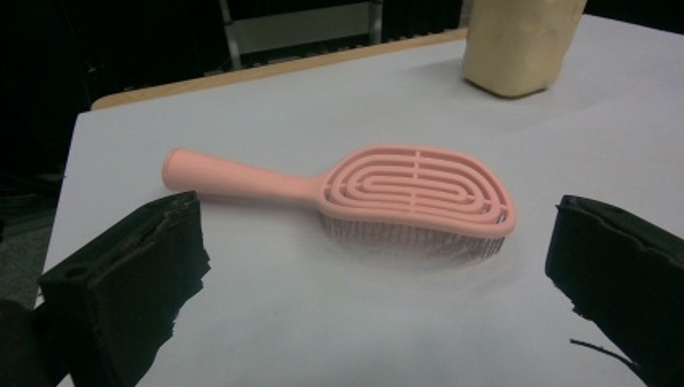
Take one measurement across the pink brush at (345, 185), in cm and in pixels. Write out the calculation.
True size ≈ 22.1 cm
Endpoints: (166, 158), (515, 212)
Size in the image = sqrt((515 - 166)^2 + (212 - 158)^2) = 353 px
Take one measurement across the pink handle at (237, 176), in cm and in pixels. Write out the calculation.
True size ≈ 10.6 cm
Endpoints: (163, 167), (318, 186)
Size in the image = sqrt((318 - 163)^2 + (186 - 167)^2) = 156 px
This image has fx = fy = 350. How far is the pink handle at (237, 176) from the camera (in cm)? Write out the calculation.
Distance from the camera = focal length * true size / size in the image = 350 * 10.6 / 156 = 23.8 cm
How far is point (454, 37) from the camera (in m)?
0.593
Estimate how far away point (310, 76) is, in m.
0.432
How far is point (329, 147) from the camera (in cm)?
30.5
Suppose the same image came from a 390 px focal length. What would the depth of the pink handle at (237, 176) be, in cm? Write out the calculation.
Distance from the camera = focal length * true size / size in the image = 390 * 10.6 / 156 = 26.5 cm
